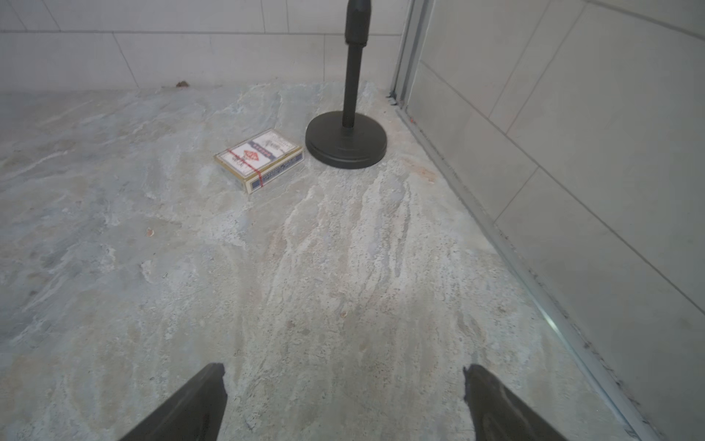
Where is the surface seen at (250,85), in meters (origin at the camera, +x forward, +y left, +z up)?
(0.453, 0.168, 0.250)

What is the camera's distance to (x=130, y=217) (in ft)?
0.834

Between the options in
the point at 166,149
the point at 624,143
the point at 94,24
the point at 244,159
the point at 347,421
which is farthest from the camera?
the point at 94,24

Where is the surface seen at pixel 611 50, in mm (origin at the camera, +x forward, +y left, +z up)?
(198, -216, 136)

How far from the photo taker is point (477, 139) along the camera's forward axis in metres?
0.328

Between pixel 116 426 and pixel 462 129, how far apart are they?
0.444 metres

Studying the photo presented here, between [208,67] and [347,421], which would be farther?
[208,67]

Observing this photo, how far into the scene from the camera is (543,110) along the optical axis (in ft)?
0.818

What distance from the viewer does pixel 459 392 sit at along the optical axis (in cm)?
18.0

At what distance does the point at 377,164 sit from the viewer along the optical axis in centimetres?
33.7

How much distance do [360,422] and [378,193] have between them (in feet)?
0.700

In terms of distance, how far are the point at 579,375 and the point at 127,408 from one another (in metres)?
0.328

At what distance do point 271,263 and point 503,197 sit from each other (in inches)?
10.88

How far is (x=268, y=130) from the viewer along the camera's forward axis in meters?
0.335

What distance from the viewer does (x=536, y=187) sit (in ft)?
0.862

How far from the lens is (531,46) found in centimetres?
25.8

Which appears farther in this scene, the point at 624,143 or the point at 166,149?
the point at 166,149
